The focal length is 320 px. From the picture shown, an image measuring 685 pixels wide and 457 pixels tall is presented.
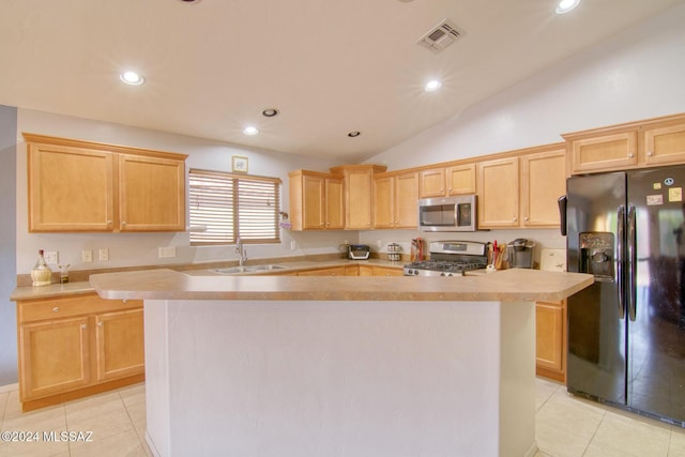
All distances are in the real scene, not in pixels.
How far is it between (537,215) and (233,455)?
3223mm

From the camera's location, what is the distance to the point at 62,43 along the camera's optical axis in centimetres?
214

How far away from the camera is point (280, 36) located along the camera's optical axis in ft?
7.73

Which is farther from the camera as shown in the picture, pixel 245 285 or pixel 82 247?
pixel 82 247

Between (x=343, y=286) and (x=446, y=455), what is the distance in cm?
97

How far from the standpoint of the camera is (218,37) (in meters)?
2.28

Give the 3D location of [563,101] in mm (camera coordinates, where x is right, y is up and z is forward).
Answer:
(2238, 1290, 3266)

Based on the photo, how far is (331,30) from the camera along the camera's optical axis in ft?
7.75

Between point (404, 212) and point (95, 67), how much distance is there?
347 centimetres

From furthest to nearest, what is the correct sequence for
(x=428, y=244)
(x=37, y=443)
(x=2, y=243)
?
(x=428, y=244), (x=2, y=243), (x=37, y=443)

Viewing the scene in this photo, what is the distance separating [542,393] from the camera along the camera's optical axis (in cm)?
273

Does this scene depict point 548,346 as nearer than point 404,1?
No

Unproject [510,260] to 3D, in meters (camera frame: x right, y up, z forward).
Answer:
(1.78, -0.34, 3.44)

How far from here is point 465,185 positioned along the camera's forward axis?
3.77 m

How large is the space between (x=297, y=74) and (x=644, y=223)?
115 inches

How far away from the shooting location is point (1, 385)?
277cm

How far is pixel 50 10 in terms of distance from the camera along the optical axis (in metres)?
1.90

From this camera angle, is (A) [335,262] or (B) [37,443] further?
(A) [335,262]

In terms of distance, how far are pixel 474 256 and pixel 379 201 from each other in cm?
152

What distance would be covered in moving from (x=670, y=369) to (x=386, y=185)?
3.28 m

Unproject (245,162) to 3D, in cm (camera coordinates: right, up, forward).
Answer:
(-126, 86, 418)

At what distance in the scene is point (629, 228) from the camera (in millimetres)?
2371

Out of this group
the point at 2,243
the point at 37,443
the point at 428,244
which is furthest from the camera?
the point at 428,244
